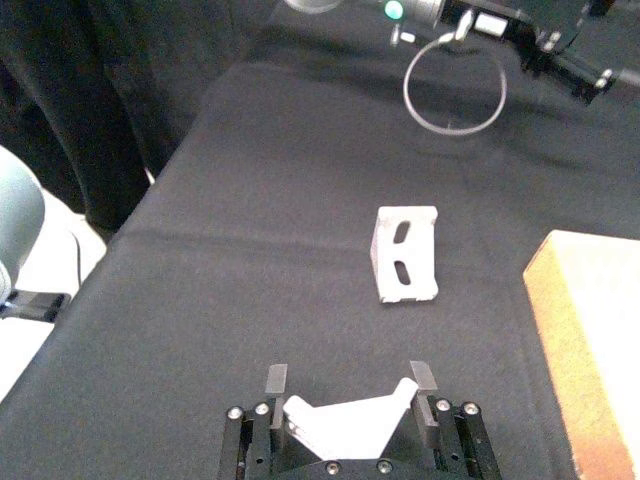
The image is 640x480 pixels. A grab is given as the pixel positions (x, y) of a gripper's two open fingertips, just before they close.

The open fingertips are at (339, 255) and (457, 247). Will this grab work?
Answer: Yes

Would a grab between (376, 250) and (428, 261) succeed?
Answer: No

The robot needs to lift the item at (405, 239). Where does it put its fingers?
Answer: [[358, 249], [444, 259]]

